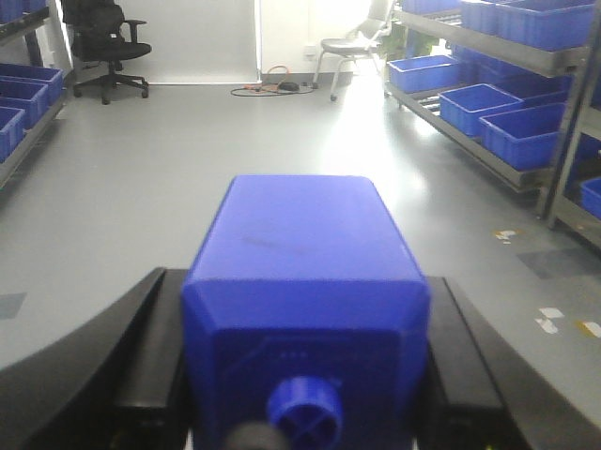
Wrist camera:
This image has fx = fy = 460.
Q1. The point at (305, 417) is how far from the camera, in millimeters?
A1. The distance between the camera and the point at (305, 417) comes out to 76 millimetres.

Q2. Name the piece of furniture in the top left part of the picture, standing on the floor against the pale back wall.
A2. A black office chair

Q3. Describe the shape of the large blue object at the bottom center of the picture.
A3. It is a boxy block with rounded corners and a round, hollow protrusion on its near face.

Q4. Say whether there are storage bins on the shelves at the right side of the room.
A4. Yes, there are.

